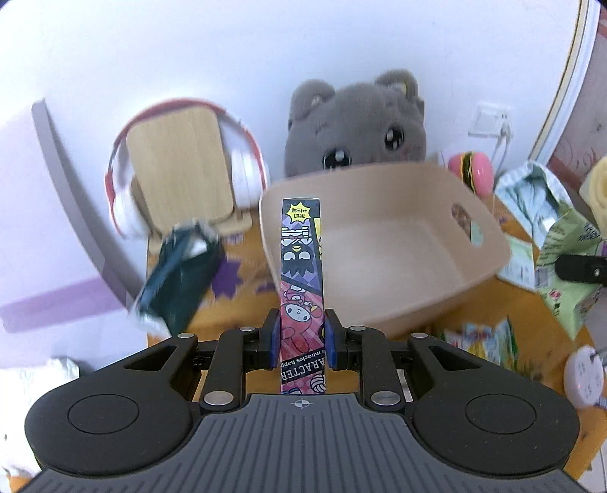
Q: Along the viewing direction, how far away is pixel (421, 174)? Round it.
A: I'd estimate 40 centimeters.
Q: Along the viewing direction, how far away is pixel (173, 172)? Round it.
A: I'd estimate 37 centimeters.
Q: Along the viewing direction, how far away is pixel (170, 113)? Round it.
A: I'd estimate 32 centimeters.
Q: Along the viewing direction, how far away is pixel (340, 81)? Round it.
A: I'd estimate 38 centimeters.
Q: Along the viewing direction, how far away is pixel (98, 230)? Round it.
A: I'd estimate 42 centimeters.
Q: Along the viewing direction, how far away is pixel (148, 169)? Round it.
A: I'd estimate 35 centimeters.
